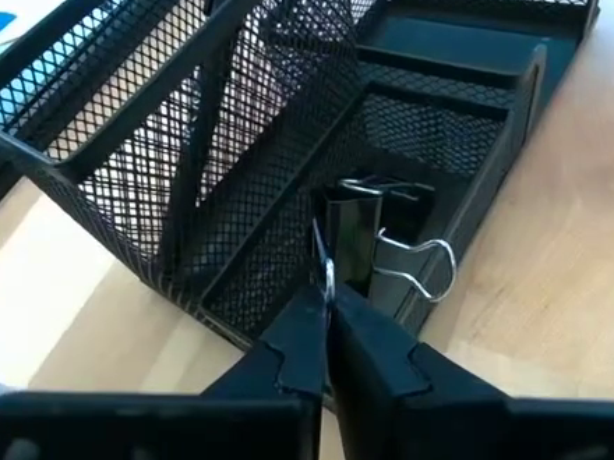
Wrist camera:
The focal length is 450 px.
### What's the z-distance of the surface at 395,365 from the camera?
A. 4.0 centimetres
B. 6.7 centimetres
B.

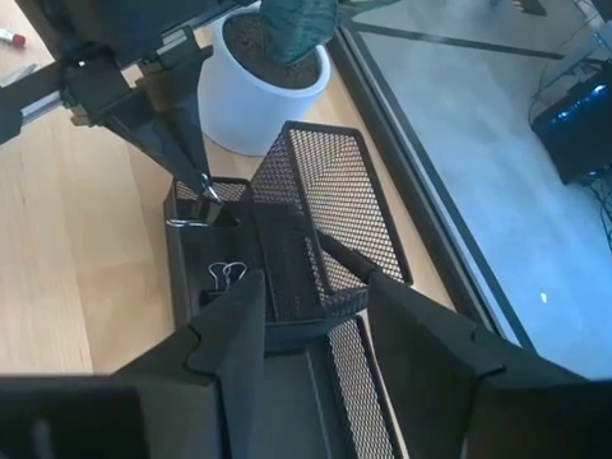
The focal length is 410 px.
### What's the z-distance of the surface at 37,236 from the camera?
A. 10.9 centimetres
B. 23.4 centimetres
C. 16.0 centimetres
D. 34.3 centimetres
B.

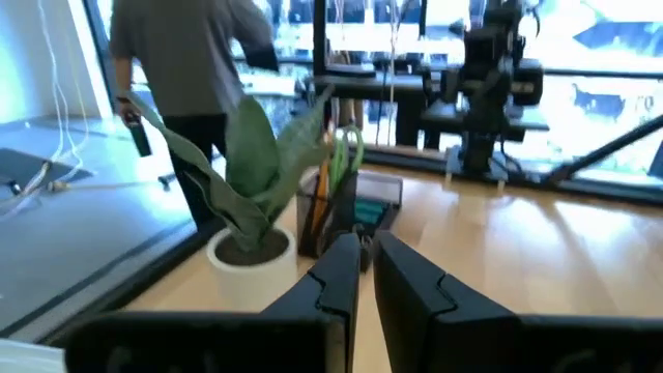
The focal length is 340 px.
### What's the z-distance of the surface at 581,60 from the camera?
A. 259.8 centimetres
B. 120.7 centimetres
A.

